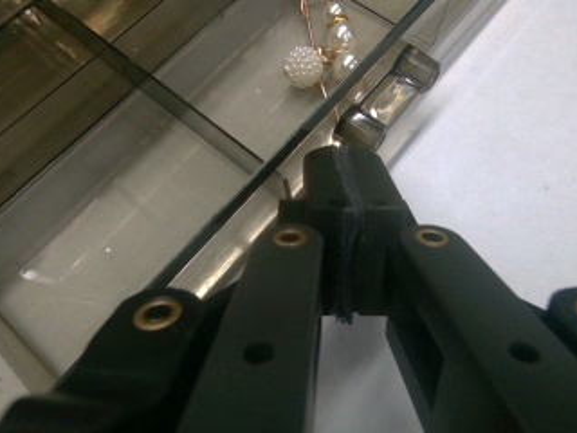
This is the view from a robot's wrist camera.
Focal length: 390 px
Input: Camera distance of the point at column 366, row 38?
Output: Approximately 5.1 in
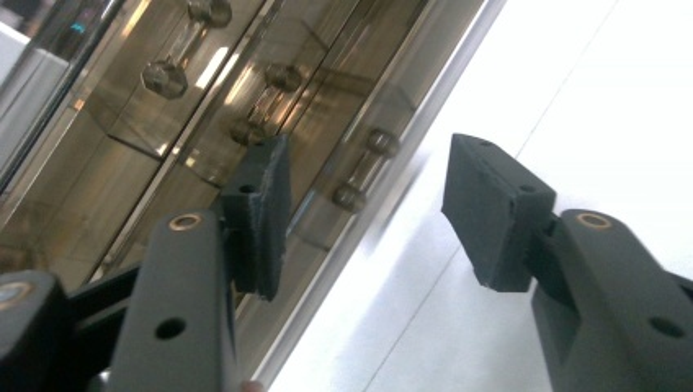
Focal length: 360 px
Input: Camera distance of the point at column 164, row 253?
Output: Approximately 2.5 in
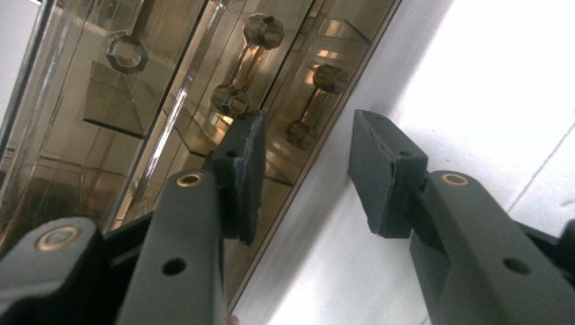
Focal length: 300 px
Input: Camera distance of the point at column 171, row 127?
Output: Approximately 3.9 in
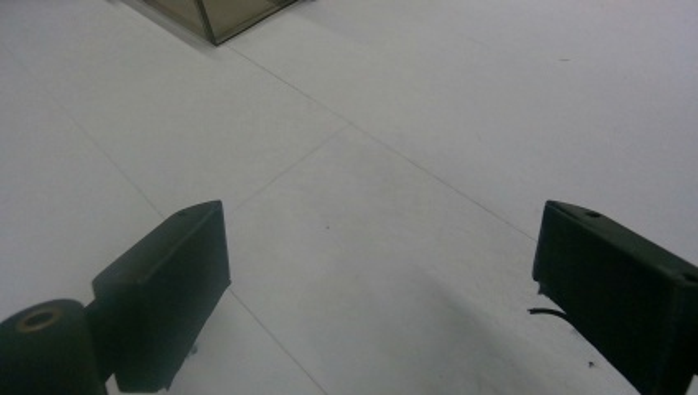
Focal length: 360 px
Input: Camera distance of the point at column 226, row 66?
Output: Approximately 8.0 in
